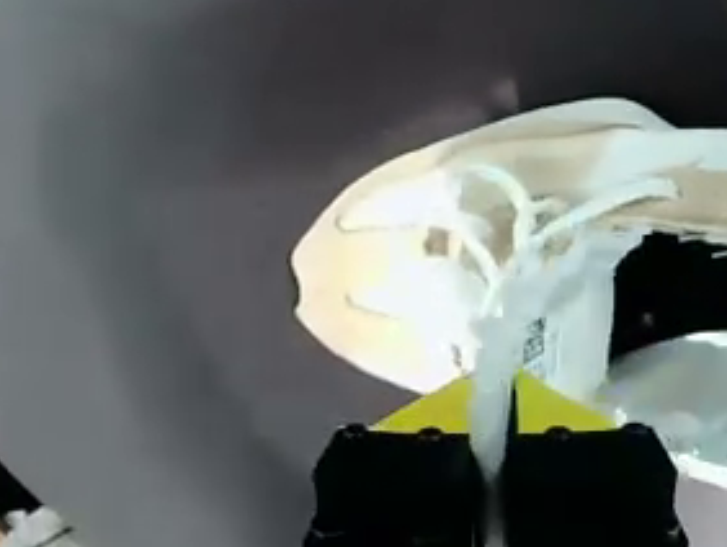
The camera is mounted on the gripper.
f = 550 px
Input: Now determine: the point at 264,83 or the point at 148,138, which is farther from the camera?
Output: point at 148,138
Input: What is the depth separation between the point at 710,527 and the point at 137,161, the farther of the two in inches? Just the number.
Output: 4.6
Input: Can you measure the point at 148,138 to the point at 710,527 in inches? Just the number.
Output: 14.7
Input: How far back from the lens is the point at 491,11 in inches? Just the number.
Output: 8.0
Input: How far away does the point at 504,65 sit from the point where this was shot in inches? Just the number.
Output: 8.1
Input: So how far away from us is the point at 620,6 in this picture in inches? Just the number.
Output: 7.0
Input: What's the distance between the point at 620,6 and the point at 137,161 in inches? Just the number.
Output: 11.3
